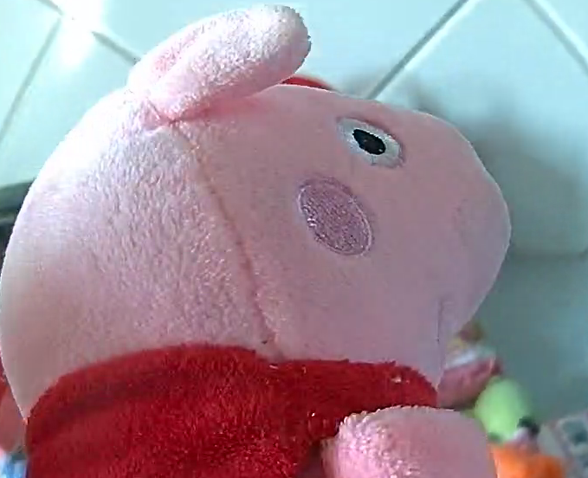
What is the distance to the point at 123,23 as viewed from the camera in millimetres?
685

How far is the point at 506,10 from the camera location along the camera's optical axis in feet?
2.076

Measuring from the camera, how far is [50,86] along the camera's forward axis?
0.732 metres

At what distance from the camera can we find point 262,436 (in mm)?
75

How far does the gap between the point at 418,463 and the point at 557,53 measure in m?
0.737

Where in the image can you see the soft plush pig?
[248, 403]

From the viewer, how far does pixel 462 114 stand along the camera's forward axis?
27.85 inches

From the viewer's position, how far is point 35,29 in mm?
693

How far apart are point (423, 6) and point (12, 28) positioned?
596 millimetres

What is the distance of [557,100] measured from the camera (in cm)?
67.6

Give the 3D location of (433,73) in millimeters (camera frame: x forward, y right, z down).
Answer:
(684, 189, -227)

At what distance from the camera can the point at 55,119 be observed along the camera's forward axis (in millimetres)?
755

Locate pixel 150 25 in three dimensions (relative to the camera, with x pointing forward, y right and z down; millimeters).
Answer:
(684, -194, -302)
